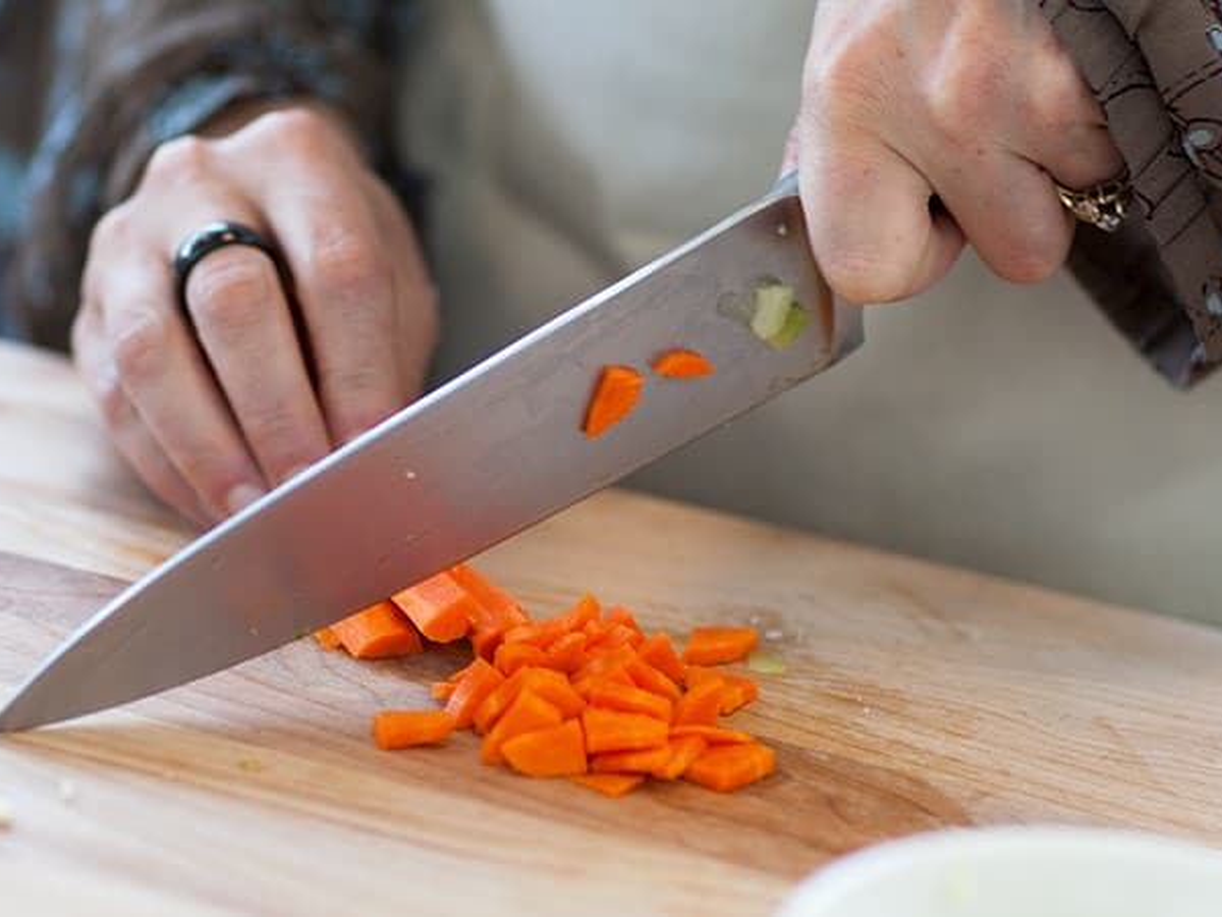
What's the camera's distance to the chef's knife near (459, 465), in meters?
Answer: I'd estimate 0.591 meters.
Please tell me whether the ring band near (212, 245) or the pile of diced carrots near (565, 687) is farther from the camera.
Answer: The ring band is farther.
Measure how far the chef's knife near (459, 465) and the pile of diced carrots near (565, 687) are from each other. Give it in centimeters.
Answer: Roughly 5.4 centimeters in a straight line.
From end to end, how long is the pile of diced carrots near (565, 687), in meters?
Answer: Approximately 0.095 meters.
